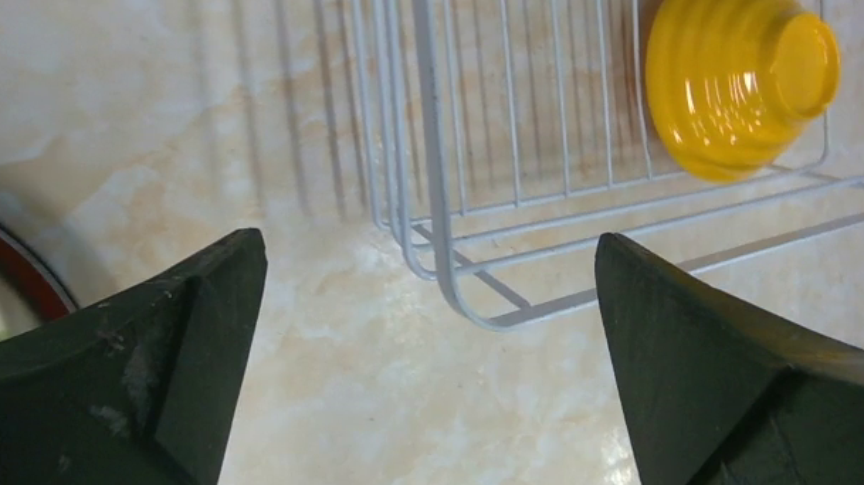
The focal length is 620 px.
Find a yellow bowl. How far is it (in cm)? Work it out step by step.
Pixel: (744, 67)
Edges: (661, 136), (797, 1)
Size in the image = √((797 − 661)² + (136 − 1)²) = 192 px
Physical size ≈ 9.7 cm
Depth = focal length × physical size ÷ size in the image = 620 × 9.7 ÷ 192 = 31.3 cm
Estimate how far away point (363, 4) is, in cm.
28.6
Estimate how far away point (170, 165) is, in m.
0.252
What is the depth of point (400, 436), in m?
0.303
